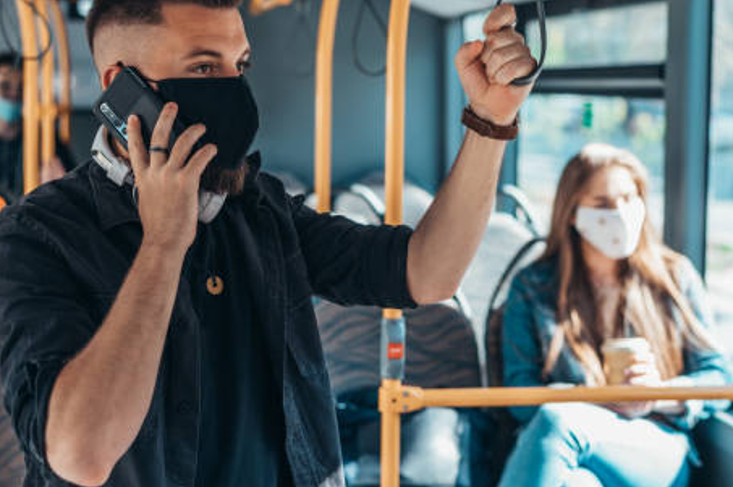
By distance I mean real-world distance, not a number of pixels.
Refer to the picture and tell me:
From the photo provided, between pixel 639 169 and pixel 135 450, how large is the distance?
2.23 meters

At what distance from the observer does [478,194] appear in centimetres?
150

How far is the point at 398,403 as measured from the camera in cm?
232

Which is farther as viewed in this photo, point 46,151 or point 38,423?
point 46,151

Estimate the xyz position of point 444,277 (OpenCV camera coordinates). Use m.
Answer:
(0.12, 0.05, 1.54)

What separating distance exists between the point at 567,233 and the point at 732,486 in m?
0.96

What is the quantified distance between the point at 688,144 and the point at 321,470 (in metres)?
2.41

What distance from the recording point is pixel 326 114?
3.47 metres

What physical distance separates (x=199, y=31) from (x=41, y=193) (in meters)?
0.33

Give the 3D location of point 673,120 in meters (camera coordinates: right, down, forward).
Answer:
(1.11, -0.44, 3.48)

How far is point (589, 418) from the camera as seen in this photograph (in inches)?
114

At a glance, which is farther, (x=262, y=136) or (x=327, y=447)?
(x=262, y=136)

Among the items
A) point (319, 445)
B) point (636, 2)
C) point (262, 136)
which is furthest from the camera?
point (262, 136)

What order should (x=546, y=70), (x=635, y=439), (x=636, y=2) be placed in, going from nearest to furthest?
(x=635, y=439)
(x=636, y=2)
(x=546, y=70)

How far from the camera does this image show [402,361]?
2.34 m

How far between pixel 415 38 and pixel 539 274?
159 inches

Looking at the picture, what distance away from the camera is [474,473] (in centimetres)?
305

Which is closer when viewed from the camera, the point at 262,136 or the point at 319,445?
the point at 319,445

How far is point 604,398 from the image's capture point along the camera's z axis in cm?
230

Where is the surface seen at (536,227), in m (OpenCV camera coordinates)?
(0.78, -0.07, 4.45)

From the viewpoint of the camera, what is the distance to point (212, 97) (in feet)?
4.65

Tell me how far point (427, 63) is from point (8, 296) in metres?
6.00

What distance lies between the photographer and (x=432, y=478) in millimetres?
2989
